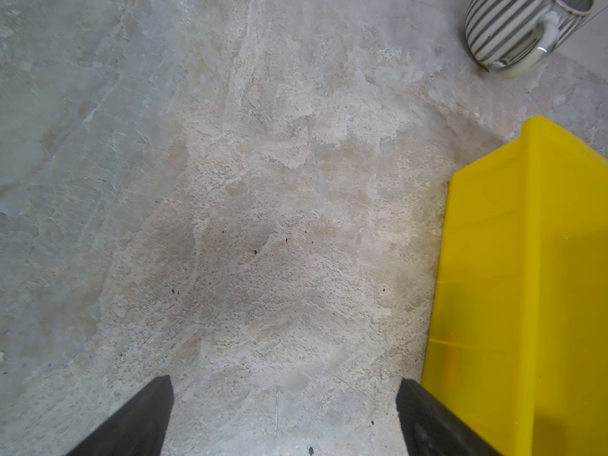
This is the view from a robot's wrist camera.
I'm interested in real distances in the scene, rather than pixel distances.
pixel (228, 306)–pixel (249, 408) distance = 6.0 centimeters
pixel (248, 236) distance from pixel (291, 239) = 3.1 centimeters
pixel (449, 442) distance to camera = 6.9 centimeters
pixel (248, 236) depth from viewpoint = 17.6 centimeters
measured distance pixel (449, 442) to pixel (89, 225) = 19.1 centimeters
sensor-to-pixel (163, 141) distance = 17.0 centimeters
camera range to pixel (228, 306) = 16.3 centimeters
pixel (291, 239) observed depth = 18.6 centimeters
